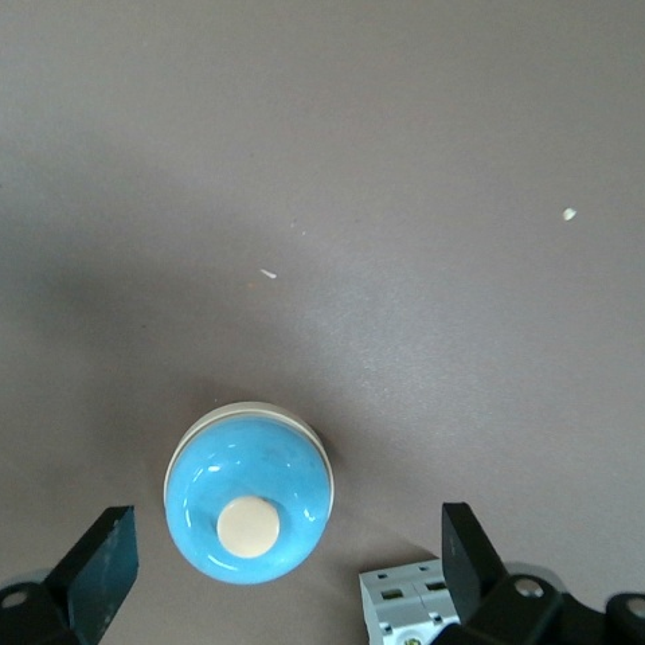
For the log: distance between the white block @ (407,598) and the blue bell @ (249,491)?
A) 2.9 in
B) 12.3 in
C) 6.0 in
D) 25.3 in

A

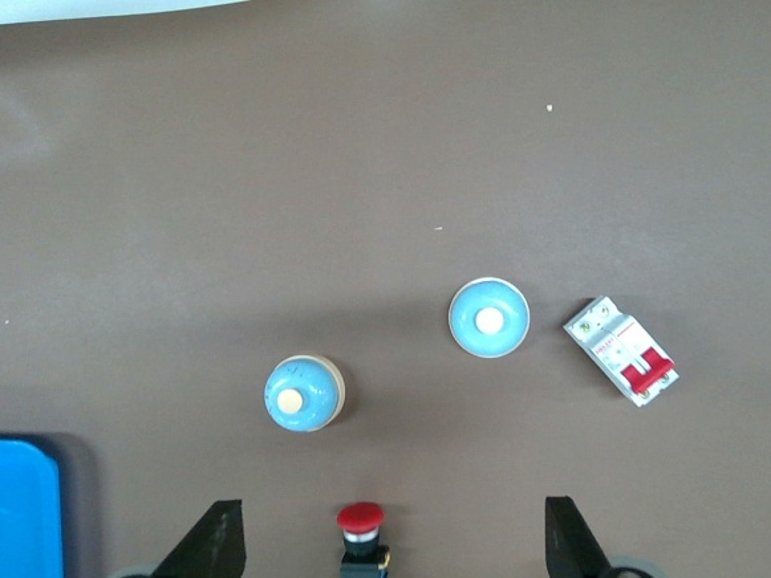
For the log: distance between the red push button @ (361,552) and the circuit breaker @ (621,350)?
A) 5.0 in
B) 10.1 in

B

